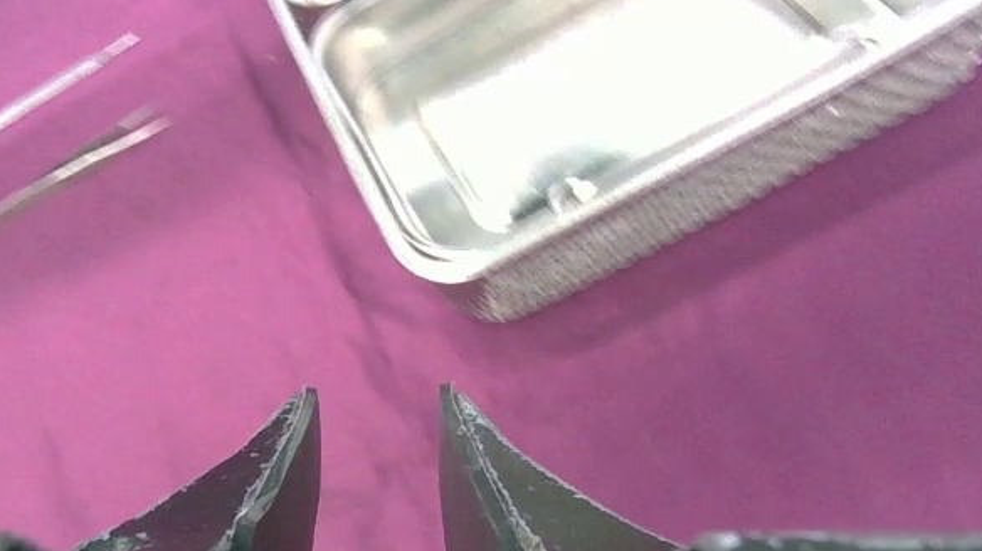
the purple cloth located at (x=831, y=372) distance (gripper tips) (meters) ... 0.204
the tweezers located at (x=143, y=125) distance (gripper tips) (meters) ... 0.340
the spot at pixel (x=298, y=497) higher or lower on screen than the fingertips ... lower
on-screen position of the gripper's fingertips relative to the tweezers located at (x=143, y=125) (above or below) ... below
